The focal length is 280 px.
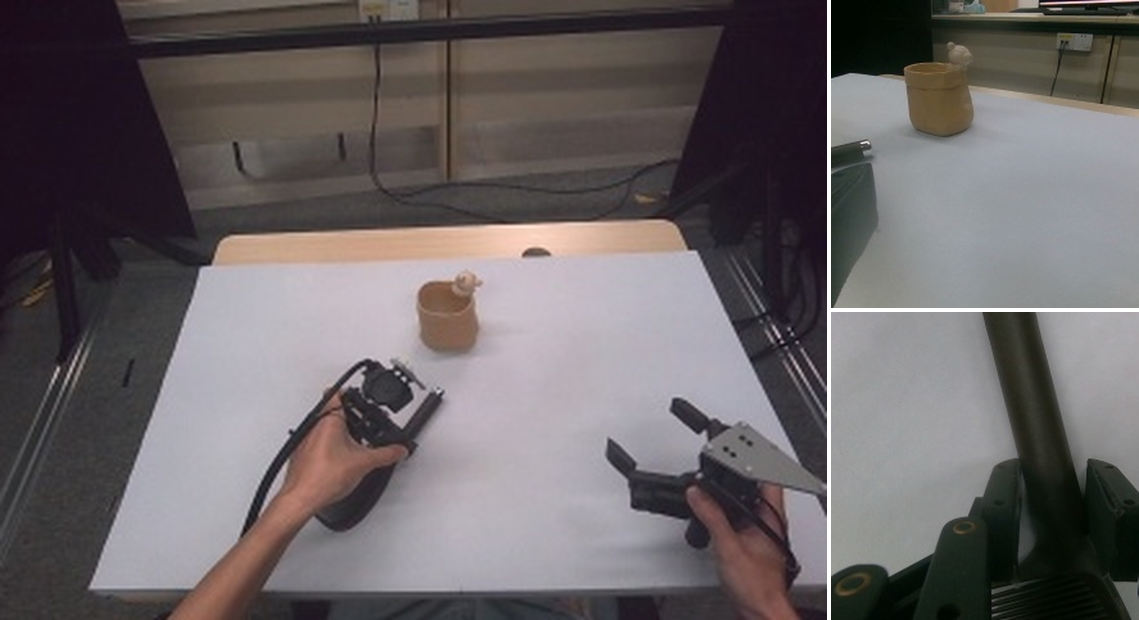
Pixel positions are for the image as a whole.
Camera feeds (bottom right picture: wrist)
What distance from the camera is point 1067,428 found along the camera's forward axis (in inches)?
4.30

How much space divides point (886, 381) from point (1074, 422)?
2.98 inches

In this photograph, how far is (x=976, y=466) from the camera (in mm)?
111

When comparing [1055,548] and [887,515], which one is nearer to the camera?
[1055,548]

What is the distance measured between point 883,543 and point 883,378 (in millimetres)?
64

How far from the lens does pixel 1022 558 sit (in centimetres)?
8.5

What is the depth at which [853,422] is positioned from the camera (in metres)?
0.116

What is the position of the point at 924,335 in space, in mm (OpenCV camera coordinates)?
(-24, -52, 115)

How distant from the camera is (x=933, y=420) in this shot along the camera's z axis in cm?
11.3

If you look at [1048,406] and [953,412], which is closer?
[1048,406]

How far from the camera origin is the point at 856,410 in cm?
11.6

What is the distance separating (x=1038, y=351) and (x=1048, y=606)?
76mm

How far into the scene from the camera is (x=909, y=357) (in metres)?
0.115

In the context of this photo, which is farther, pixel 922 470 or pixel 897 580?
pixel 922 470

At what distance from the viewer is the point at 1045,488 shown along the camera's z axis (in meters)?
0.081

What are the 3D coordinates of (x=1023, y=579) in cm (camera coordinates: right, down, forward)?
(1.2, 3.4, 8.2)

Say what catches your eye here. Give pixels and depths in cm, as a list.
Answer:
- pen (1036, 421): 8.1 cm

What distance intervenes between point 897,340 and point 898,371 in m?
0.012
